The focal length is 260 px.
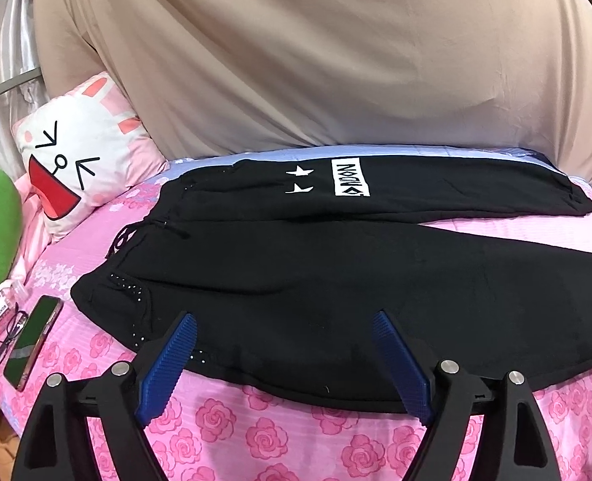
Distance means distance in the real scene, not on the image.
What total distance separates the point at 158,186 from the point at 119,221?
0.132m

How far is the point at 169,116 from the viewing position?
0.511 metres

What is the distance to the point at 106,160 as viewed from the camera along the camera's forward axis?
0.455 metres

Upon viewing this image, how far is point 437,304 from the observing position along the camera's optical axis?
0.199m

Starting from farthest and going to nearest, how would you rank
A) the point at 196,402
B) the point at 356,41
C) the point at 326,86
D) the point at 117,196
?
the point at 117,196 → the point at 326,86 → the point at 356,41 → the point at 196,402

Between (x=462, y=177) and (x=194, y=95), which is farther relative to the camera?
(x=194, y=95)

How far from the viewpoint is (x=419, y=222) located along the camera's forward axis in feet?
0.969

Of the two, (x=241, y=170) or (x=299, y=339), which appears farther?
(x=241, y=170)

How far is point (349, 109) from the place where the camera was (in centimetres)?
43.8

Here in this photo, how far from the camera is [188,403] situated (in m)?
0.165

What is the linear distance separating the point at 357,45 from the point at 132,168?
551mm

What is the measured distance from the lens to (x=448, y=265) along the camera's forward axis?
0.746ft

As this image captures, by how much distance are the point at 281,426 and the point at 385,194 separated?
11.98 inches

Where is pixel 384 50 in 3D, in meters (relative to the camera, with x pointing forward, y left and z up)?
(0.323, -0.147, 0.309)

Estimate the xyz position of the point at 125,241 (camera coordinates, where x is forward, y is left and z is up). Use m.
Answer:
(0.322, 0.248, 0.000)

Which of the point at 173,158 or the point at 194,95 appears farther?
the point at 173,158

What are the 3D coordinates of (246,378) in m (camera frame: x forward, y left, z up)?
(0.172, 0.036, -0.103)

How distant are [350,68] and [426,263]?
0.338 metres

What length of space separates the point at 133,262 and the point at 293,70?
0.396 meters

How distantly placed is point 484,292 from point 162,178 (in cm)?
64.1

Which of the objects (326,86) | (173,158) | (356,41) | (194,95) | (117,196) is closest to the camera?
(356,41)

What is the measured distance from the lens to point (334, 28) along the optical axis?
1.016 ft

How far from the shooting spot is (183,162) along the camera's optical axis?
617mm
